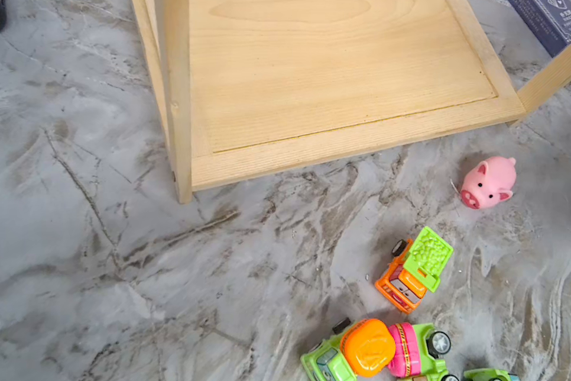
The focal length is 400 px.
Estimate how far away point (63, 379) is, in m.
0.217
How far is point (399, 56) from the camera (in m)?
0.338
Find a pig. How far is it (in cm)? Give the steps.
Position in the image: (489, 181)
Opposite edges: (463, 182), (514, 182)
Size in pixels = 514 − 463 = 51 px
Real size ≈ 3.9 cm
Depth = focal length × real size ÷ size in pixels = 400 × 3.9 ÷ 51 = 30.6 cm
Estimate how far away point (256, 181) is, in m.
0.286
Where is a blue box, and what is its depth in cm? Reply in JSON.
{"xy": [540, 2], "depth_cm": 41.7}
